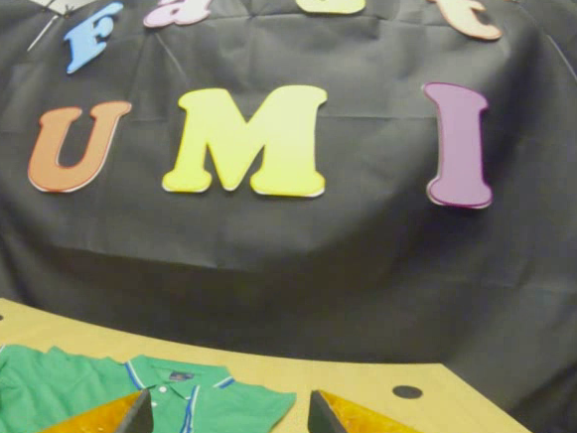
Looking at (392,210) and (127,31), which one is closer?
(392,210)

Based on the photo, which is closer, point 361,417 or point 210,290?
point 361,417

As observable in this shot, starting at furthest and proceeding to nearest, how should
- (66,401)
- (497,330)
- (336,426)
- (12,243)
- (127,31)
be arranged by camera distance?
(127,31) → (12,243) → (497,330) → (66,401) → (336,426)

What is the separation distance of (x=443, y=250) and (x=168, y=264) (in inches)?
21.63

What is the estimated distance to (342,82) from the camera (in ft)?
2.170

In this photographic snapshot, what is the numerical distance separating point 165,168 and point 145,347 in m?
0.431

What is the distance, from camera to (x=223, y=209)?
0.620m

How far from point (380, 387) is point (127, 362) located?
42.3 centimetres

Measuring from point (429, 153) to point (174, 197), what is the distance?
0.531 m

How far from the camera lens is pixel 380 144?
60.8 centimetres

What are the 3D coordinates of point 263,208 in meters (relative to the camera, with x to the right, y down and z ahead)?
(-0.047, -0.019, 0.616)

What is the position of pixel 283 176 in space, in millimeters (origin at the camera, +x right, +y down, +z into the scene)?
(-8, -90, 625)

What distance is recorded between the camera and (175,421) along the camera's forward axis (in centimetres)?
28.6

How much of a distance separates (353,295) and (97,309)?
0.563 meters

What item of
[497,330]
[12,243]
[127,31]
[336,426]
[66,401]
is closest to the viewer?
[336,426]

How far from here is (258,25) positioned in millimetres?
716

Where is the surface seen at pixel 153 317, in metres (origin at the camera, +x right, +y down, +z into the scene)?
(-0.282, 0.238, 0.593)

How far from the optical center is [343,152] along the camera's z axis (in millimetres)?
622

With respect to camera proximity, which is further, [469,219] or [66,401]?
[469,219]

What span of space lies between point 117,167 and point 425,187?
0.667 meters

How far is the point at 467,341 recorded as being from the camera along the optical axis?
0.546 m

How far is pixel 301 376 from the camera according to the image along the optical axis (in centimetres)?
48.2

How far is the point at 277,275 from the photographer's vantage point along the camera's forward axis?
1.936 ft
